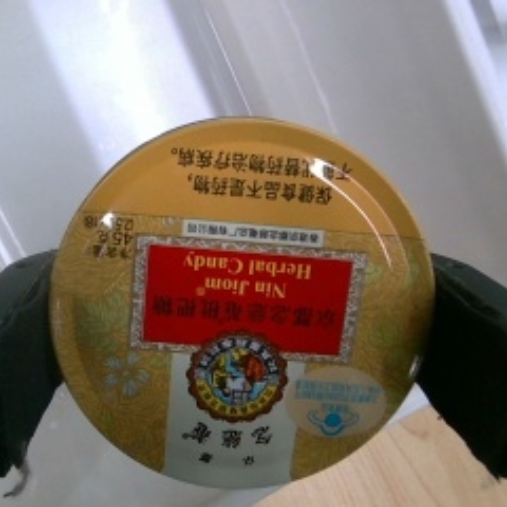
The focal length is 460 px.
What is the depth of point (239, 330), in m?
0.081
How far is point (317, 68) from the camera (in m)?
0.233
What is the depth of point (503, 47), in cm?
23.5
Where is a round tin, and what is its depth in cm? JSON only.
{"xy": [241, 290], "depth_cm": 8.0}
